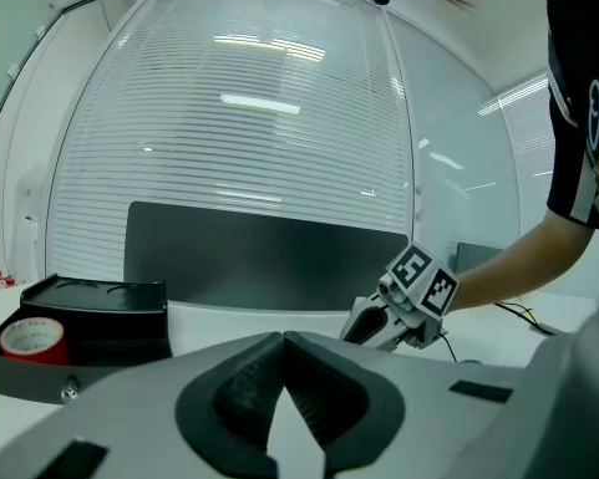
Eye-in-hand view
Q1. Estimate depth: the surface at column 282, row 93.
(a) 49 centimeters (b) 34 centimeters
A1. a

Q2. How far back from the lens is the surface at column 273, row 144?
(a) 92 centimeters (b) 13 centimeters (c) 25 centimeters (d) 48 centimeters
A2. d

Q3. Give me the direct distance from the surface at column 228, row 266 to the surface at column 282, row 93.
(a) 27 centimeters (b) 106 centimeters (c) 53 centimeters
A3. c

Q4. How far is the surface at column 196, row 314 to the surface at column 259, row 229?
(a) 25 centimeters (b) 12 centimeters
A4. a

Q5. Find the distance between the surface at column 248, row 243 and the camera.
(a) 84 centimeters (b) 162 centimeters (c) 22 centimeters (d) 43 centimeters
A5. d

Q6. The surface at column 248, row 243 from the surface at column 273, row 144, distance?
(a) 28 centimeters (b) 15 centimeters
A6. a

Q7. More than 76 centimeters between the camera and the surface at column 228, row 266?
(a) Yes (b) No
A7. b

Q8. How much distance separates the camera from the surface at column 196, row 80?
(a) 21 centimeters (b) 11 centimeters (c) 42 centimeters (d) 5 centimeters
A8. c

